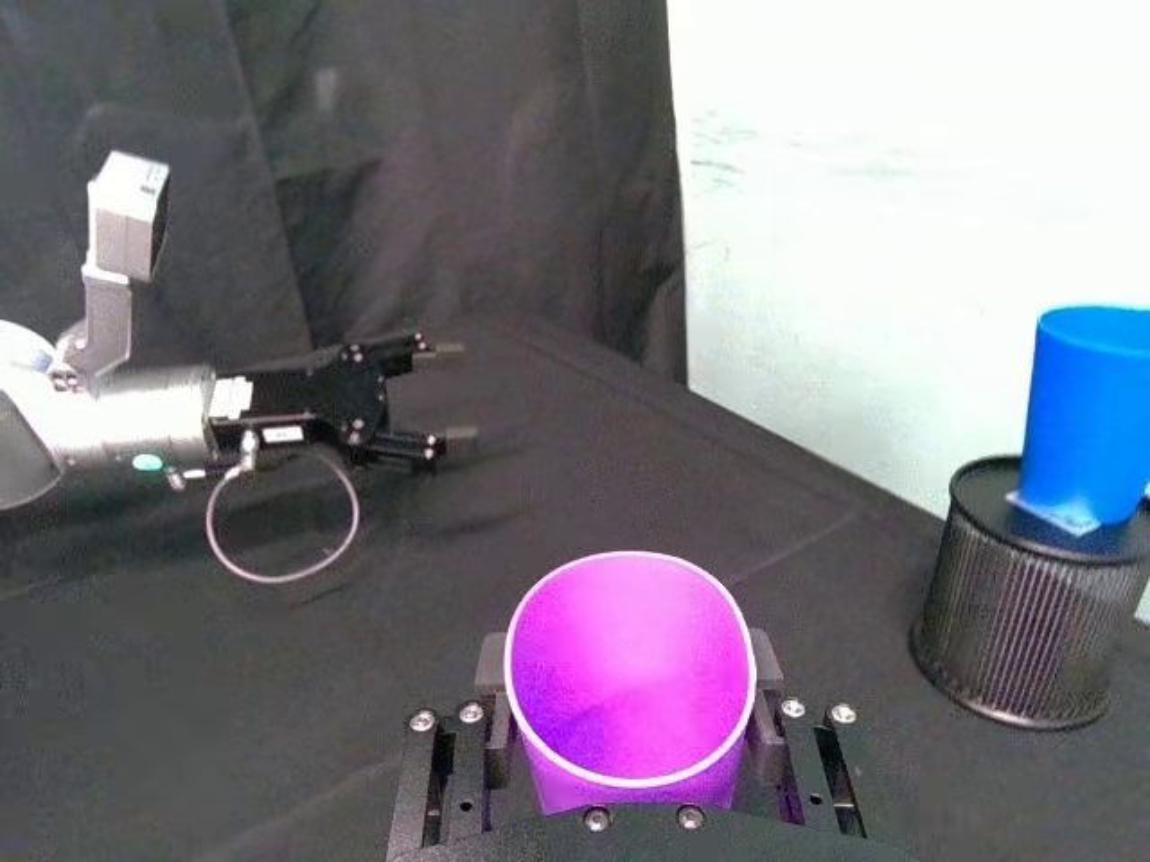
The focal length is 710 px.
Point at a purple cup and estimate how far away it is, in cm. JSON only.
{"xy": [628, 677], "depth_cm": 16.9}
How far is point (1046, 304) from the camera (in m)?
0.62
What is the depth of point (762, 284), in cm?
93.0
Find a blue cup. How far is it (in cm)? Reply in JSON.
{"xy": [1093, 417], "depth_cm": 27.8}
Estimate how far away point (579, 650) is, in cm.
16.5
